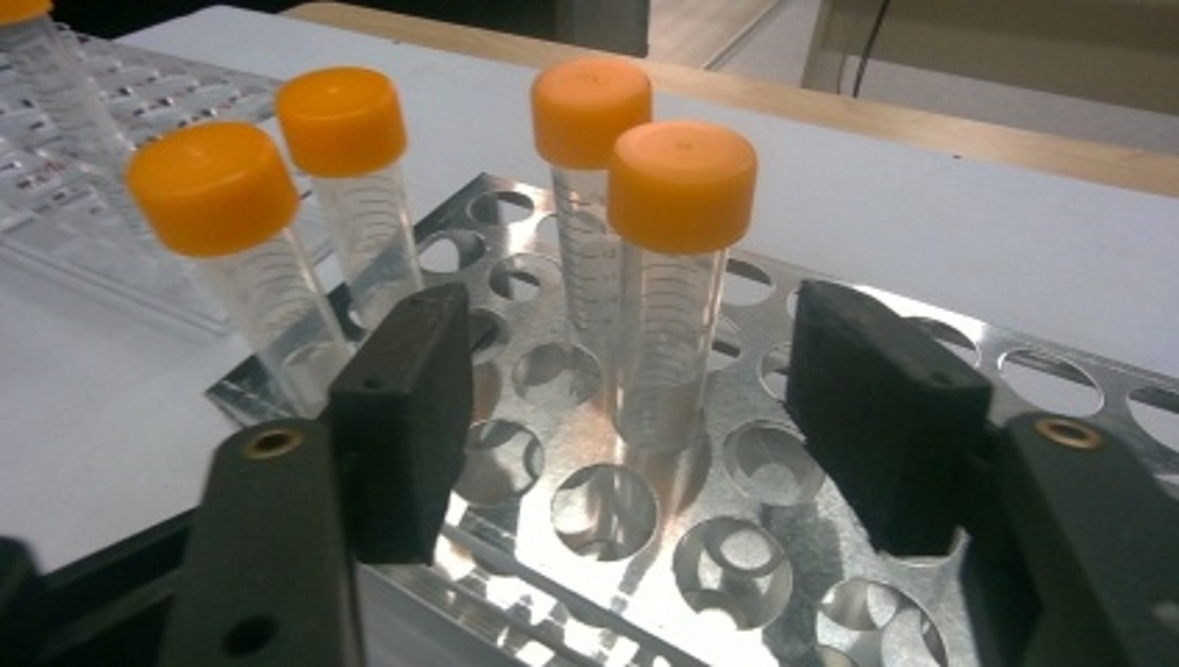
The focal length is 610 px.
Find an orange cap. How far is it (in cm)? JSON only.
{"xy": [590, 93], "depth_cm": 10.0}
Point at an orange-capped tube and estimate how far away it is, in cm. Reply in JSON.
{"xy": [685, 162], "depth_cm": 8.2}
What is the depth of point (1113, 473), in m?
0.060
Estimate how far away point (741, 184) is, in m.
0.081
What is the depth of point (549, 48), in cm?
51.4
